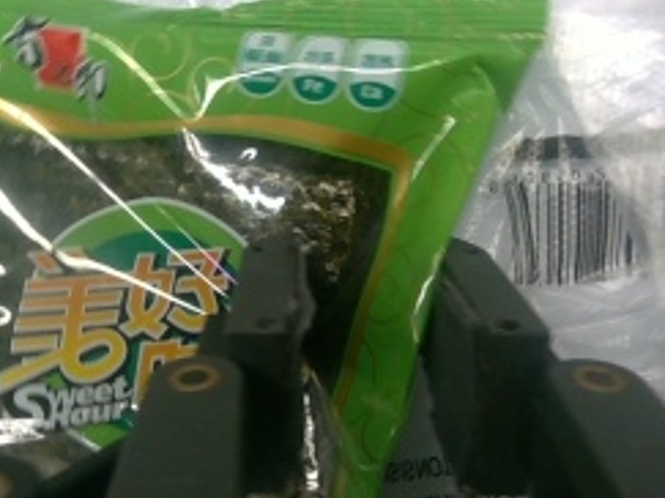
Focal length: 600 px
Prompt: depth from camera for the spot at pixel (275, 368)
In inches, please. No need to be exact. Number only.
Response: 3

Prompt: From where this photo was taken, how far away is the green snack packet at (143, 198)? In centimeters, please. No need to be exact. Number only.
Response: 11

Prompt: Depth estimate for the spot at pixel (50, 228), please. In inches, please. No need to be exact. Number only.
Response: 4

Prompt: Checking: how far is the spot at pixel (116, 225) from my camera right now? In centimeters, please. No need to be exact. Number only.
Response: 11

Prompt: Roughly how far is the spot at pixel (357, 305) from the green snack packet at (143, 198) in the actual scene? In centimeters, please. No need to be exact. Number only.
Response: 5

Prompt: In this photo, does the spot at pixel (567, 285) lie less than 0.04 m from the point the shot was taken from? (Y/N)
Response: N

